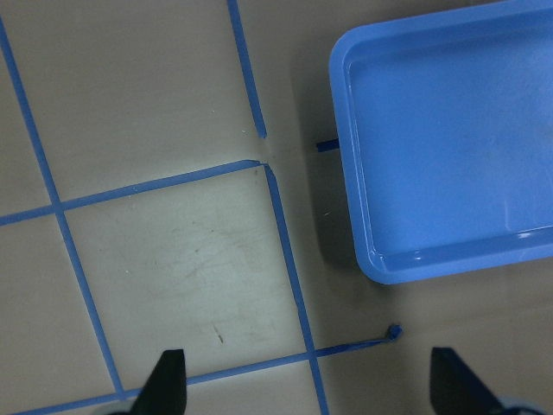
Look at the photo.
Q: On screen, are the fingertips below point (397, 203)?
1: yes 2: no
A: 1
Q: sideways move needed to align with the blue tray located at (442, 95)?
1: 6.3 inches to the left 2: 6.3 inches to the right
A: 2
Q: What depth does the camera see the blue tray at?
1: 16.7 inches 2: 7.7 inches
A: 1
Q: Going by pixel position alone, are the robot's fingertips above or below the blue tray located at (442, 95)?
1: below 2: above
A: 1
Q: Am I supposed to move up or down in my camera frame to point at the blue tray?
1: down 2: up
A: 2
